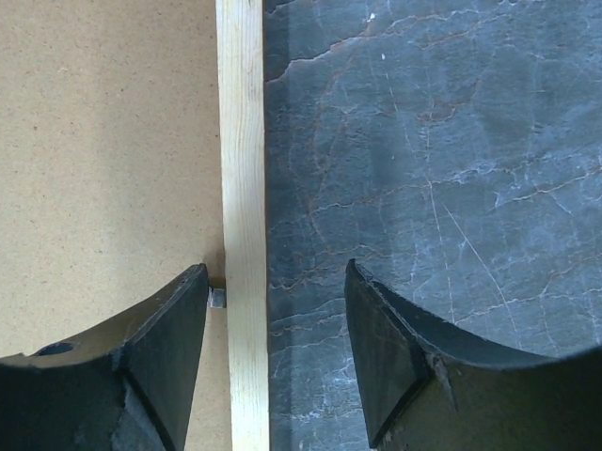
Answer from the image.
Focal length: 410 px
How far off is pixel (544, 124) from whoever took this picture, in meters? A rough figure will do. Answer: 0.16
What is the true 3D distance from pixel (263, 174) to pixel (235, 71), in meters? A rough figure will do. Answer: 0.04
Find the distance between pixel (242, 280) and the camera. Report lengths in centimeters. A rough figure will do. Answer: 16
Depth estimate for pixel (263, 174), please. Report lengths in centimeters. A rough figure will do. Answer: 15
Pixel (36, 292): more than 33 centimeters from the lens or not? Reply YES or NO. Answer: NO
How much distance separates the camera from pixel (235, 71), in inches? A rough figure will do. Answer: 6
